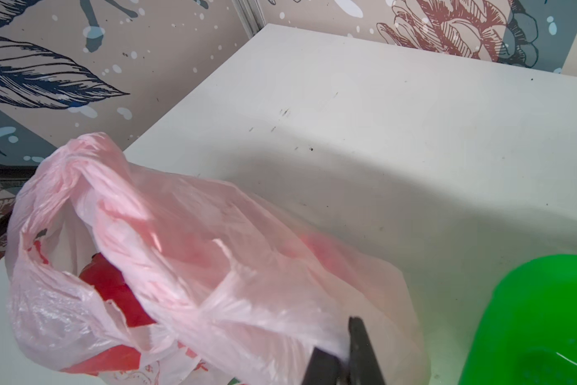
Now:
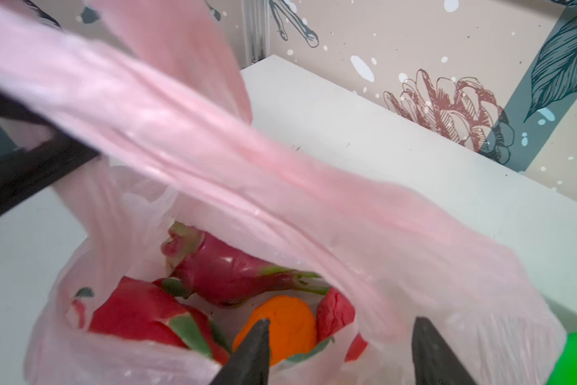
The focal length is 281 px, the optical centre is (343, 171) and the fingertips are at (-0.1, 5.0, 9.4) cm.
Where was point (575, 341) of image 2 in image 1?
[540, 266]
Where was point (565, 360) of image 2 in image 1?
[529, 289]
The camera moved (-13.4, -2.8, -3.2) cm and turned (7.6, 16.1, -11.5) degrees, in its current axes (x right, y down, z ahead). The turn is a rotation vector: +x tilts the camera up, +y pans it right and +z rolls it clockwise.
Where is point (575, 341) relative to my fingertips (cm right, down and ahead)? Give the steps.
In image 1: (540, 266)
Lens distortion: small
Corrected for the turn = (540, 266) rotated by (-7.6, -16.1, 11.5) degrees = (424, 322)
Parallax in x = 424 − 575 = -151 px
Pixels from centre = 424 − 343 = 81 px
Depth = (focal length × move right − pixels from centre × move ahead) ÷ parallax = (281 × (-13.4) − 81 × (-3.2)) ÷ (-151) = (-3765.4 − (-259.2)) ÷ (-151) = -3506.2 ÷ (-151) = 23.2 cm
Right of the camera ≈ 19.3 cm
Down from the camera ≈ 13.2 cm
From the fingertips = (right, down, depth) − fingertips = (19.3, 13.2, 23.2) − (-0.1, 5.0, 9.4) = (19.4, 8.2, 13.8) cm
Is that point where the fingertips would close? no
